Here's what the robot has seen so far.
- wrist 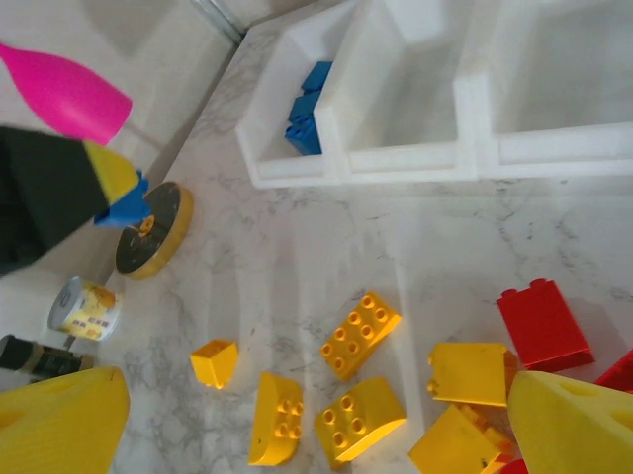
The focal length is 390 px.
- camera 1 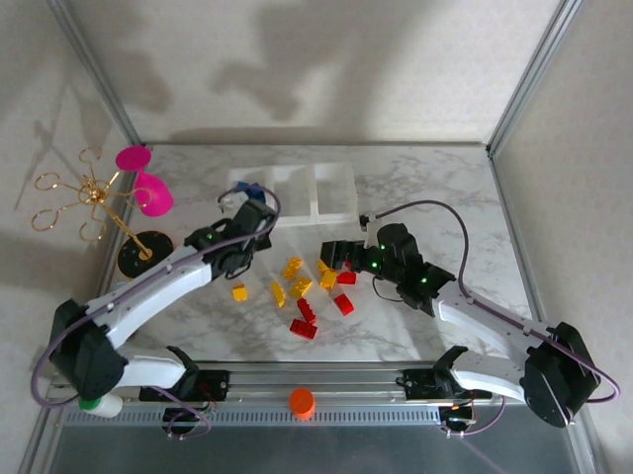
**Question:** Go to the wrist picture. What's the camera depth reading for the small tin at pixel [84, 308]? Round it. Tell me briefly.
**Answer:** It's 0.50 m away.

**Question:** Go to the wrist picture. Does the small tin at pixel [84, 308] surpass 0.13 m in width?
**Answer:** No

